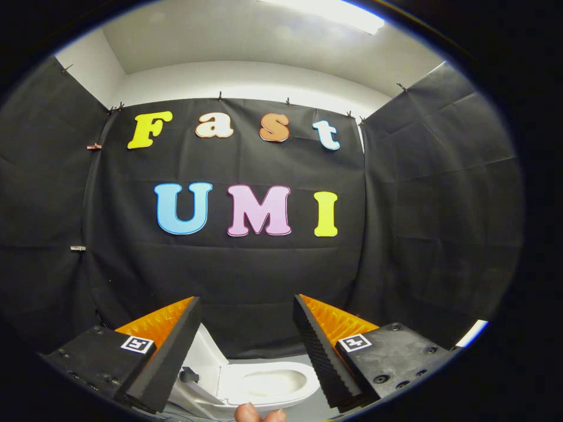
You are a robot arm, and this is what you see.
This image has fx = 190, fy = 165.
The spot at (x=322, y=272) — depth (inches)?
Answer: 43.8 in
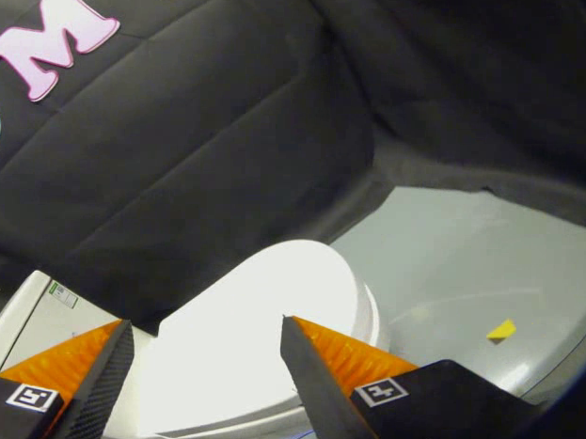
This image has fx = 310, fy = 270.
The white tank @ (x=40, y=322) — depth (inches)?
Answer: 14.5 in
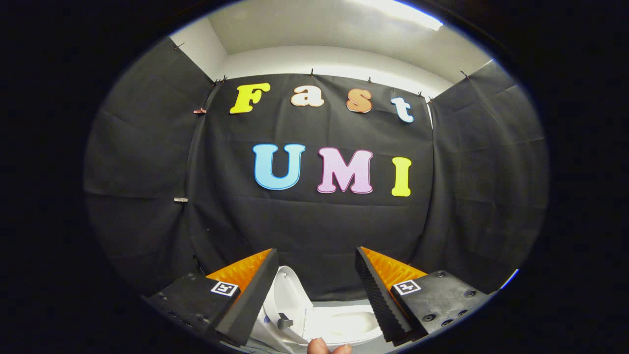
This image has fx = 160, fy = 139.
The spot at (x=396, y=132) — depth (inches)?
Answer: 42.2 in
